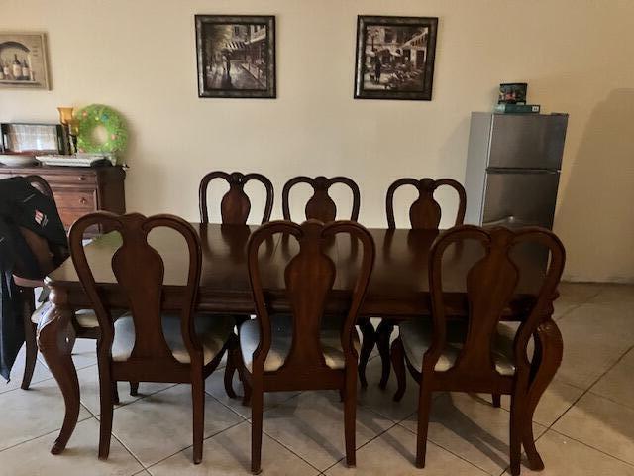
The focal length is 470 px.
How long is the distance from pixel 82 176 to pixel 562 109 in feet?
12.3

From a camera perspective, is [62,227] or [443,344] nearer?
[443,344]

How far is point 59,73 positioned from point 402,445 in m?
3.80

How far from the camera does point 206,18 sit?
3664 millimetres

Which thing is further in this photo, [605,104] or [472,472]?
[605,104]

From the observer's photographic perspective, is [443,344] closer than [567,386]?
Yes

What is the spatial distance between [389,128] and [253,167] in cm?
117

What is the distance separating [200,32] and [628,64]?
3.32 meters

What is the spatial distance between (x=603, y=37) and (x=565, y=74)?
37 centimetres

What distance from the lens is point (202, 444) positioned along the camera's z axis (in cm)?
185

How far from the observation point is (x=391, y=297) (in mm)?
1719

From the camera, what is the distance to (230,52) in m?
3.72

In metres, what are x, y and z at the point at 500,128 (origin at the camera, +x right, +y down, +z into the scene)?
(1.29, -0.77, 3.33)

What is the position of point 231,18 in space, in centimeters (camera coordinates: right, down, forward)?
(-66, -170, 365)

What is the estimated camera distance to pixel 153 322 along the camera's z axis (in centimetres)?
170

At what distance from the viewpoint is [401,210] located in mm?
4004

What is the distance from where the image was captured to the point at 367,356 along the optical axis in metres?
2.35

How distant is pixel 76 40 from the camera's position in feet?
12.4

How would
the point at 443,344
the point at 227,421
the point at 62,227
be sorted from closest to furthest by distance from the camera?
the point at 443,344 < the point at 227,421 < the point at 62,227

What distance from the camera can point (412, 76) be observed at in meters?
3.72

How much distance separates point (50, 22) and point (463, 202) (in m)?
3.49

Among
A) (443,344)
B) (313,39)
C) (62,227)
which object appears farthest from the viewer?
(313,39)

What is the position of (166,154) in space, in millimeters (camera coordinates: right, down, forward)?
(-1263, -704, 3975)
